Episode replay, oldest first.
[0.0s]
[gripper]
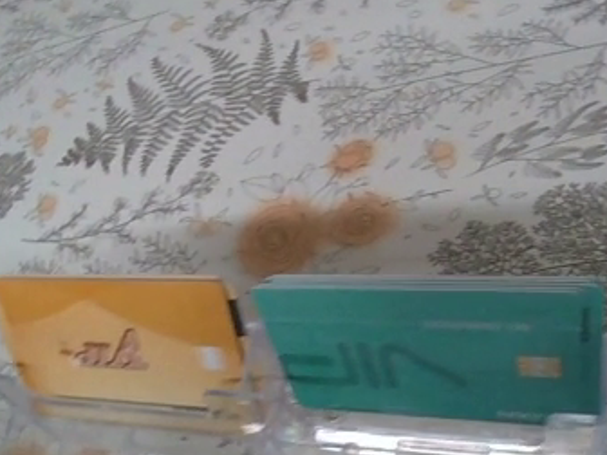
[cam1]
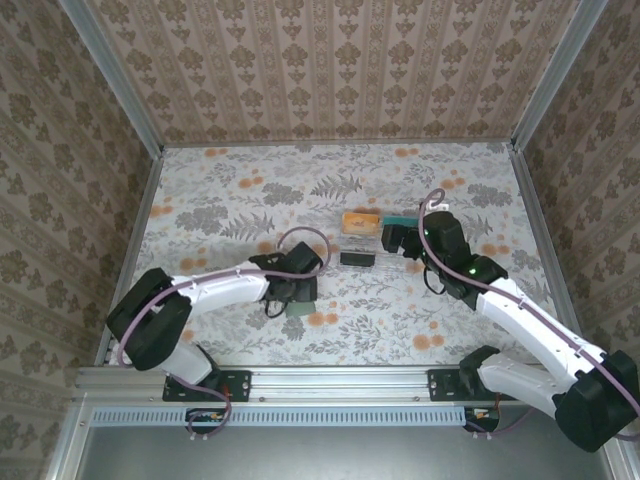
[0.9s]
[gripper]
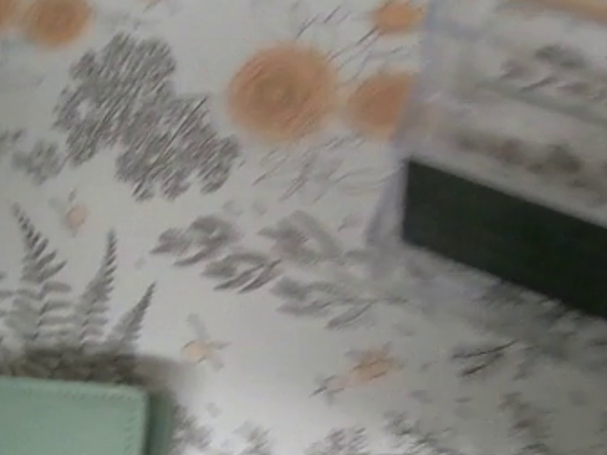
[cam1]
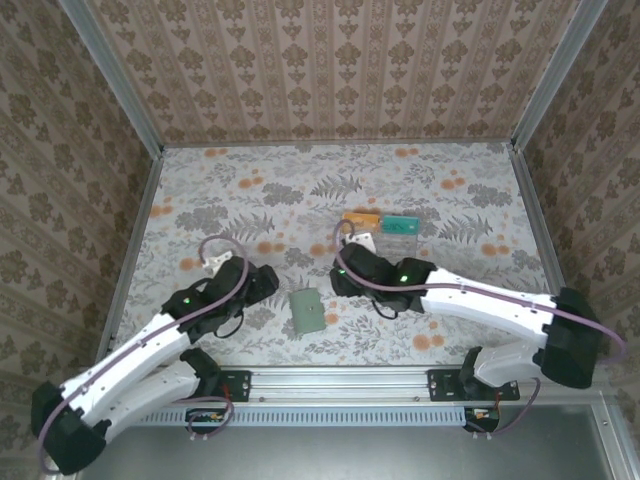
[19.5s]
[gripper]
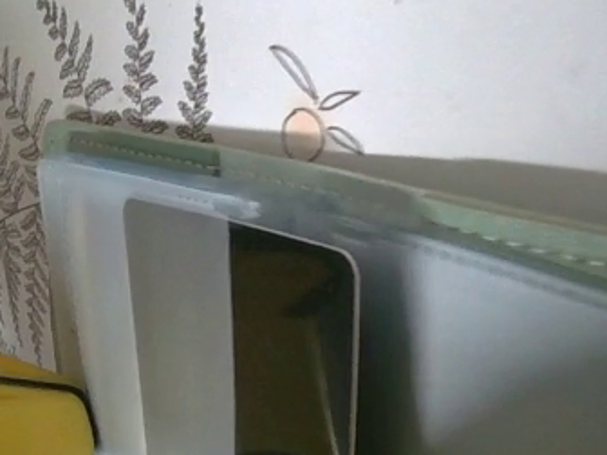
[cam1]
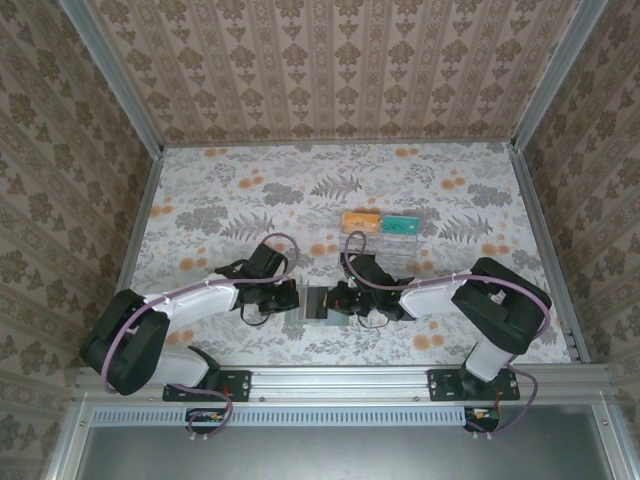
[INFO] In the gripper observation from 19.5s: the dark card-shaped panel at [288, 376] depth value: 9.7 centimetres.
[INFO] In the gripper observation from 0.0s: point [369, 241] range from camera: 33.0 centimetres.
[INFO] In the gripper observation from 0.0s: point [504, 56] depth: 36.2 centimetres.
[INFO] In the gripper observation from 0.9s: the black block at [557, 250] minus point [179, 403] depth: -3.8 centimetres.
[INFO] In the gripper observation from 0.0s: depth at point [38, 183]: 42.9 centimetres.
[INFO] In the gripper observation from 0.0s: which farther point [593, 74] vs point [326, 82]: Point [326, 82].
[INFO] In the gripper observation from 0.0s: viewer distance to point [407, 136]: 35.5 centimetres.
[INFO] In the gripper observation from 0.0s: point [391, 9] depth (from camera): 40.7 centimetres.
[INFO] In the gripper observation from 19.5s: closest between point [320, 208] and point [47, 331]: Point [320, 208].
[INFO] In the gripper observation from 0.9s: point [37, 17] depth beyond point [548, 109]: 5.3 centimetres.
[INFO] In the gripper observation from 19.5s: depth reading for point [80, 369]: 15.6 centimetres.
